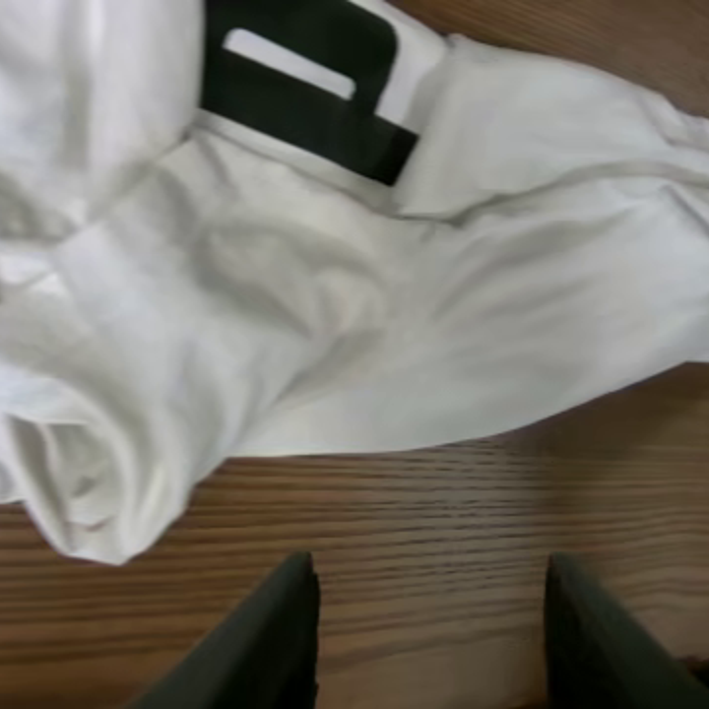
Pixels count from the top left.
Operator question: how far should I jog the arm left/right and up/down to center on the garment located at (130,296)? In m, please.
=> left 0.092 m, up 0.003 m
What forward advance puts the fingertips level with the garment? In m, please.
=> 0.111 m
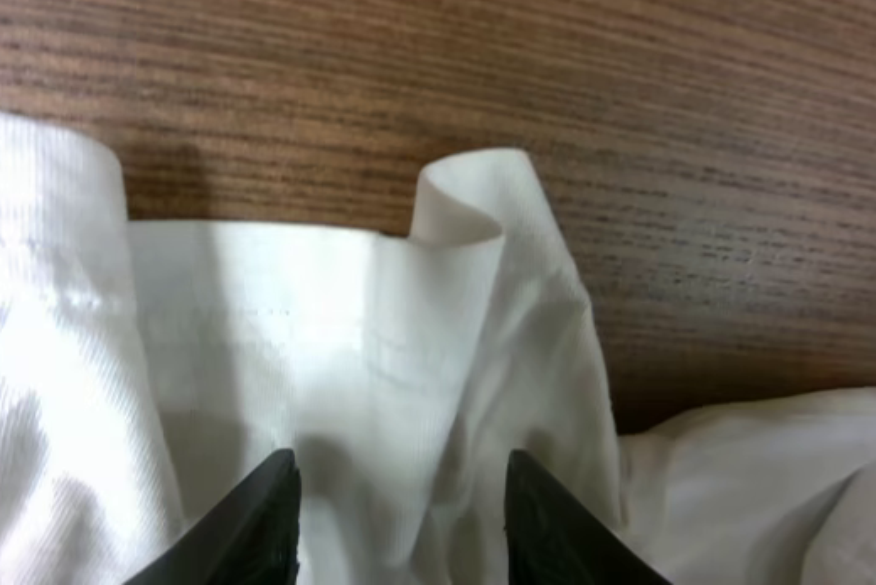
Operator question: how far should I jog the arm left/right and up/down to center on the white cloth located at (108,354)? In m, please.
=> left 0.047 m, up 0.024 m
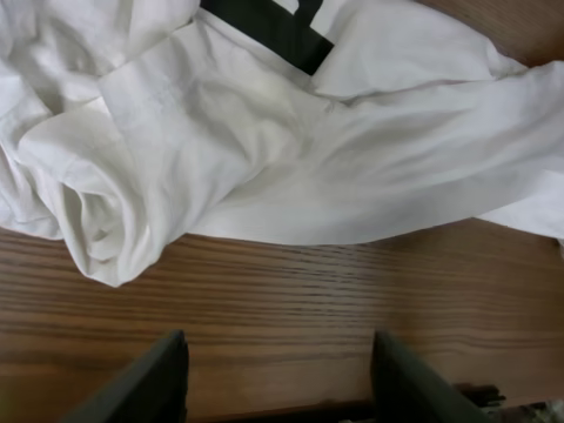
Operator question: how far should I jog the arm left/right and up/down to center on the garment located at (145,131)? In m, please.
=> left 0.057 m, up 0.033 m
